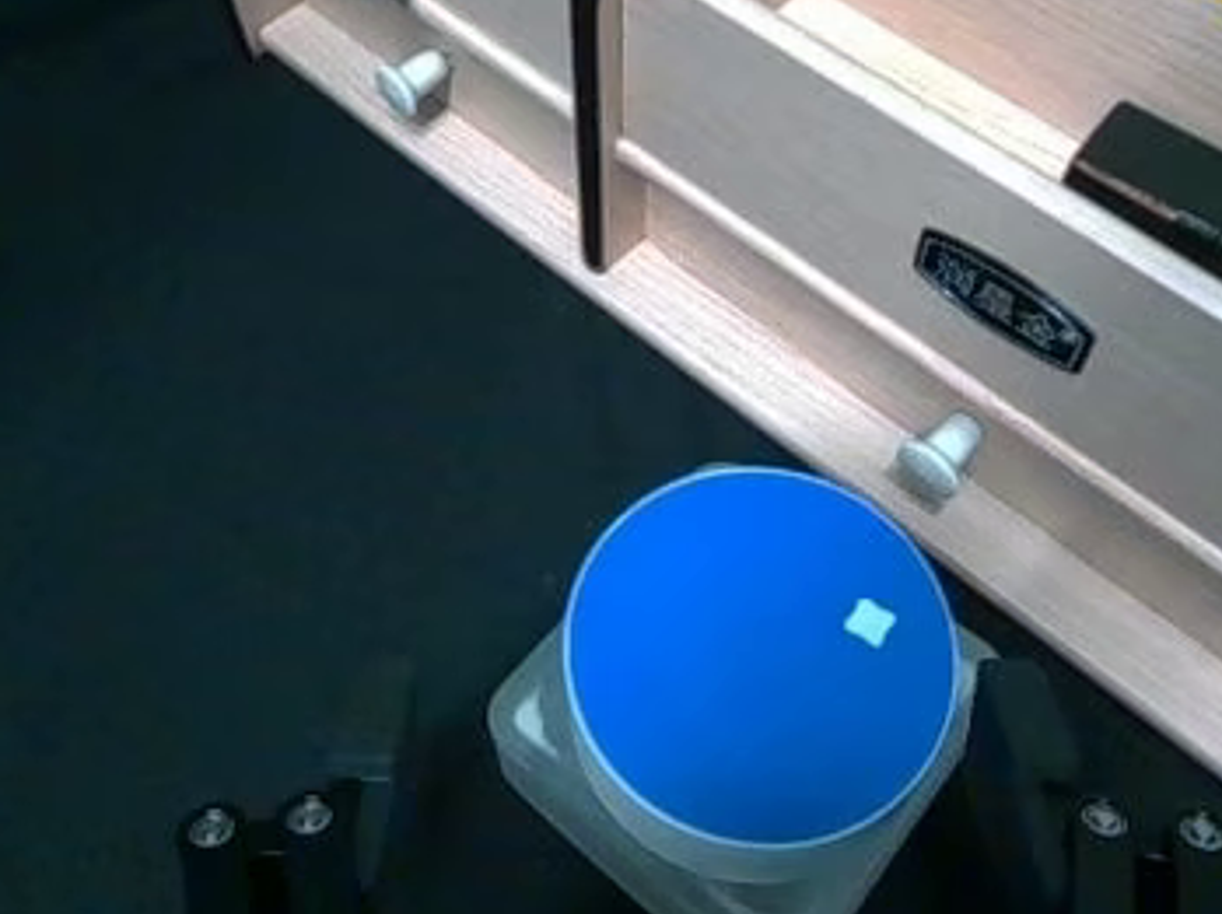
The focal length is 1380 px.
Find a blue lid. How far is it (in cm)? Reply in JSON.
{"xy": [761, 649], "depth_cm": 18.7}
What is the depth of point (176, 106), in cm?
32.0
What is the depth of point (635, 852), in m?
0.195
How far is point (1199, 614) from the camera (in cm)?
22.6
